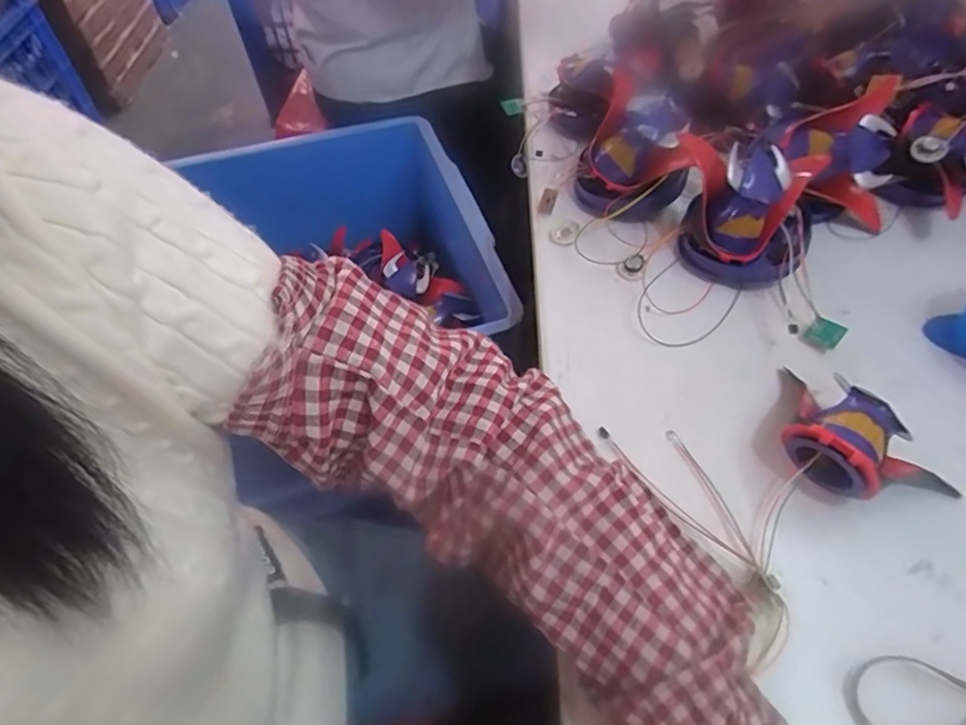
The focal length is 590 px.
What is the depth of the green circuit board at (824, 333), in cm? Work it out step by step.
Opposite edges: (808, 325), (837, 344)
True span ≈ 2.8 cm
Apparent span = √((837 - 808)² + (344 - 325)²) = 35 px
Distance from the camera = focal length × true span / apparent span = 590 × 2.8 / 35 = 47.2 cm
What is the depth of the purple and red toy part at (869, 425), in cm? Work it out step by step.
Opposite edges: (797, 408), (960, 497)
True span ≈ 12.1 cm
Apparent span = √((960 - 797)² + (497 - 408)²) = 186 px
Distance from the camera = focal length × true span / apparent span = 590 × 12.1 / 186 = 38.4 cm
